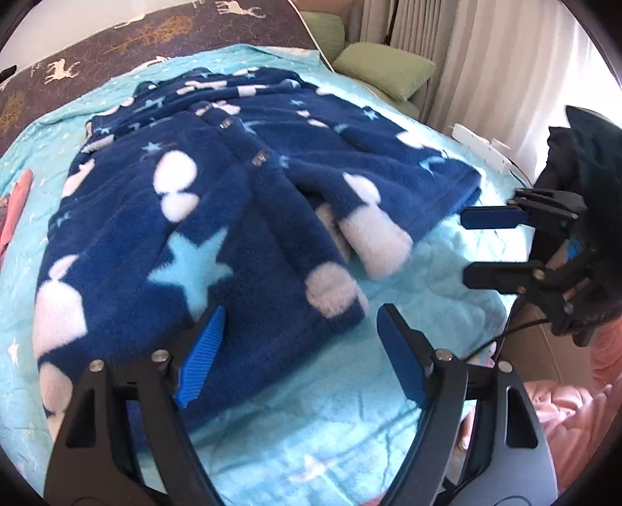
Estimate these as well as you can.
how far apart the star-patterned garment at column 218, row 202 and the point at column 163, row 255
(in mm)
approx. 47mm
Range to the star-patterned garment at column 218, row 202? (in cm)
approx. 14.0cm
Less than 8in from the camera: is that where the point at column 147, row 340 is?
yes
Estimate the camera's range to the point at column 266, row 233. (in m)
approx. 0.128m
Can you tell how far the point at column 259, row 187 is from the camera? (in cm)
approx. 15.1cm
